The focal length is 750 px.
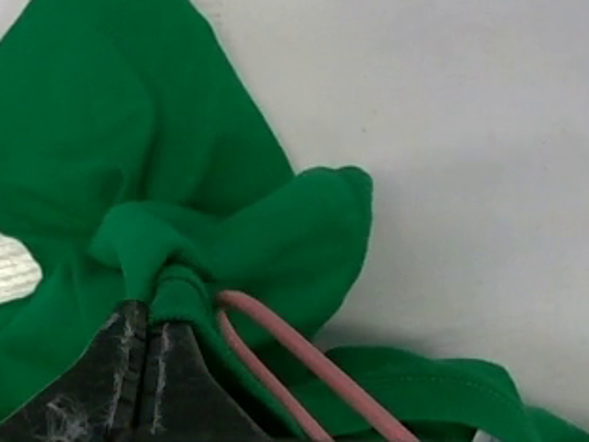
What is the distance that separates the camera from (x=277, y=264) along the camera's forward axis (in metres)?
0.264

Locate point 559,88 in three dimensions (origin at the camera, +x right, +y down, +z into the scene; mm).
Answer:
(122, -61, 369)

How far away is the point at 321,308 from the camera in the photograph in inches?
10.78

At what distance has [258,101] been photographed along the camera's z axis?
1.084 feet

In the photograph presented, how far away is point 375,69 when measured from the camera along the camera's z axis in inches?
13.60

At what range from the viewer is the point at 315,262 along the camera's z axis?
271 mm

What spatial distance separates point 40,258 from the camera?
292 millimetres

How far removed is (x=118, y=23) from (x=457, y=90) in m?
0.157

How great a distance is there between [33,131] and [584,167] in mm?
252

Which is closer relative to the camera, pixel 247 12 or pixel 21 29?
pixel 21 29

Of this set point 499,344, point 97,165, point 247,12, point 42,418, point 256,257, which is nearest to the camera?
point 42,418

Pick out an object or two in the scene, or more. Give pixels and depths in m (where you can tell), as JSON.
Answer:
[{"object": "green cloth", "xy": [114, 143], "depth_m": 0.289}, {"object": "pink wire", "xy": [339, 382]}]

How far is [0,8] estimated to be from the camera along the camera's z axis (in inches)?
11.91

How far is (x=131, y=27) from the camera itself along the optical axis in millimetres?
298

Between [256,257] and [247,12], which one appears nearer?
[256,257]

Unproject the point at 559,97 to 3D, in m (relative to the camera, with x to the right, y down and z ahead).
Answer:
(0.121, -0.057, 0.369)

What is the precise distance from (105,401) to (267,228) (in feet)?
0.575

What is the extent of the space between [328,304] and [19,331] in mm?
119
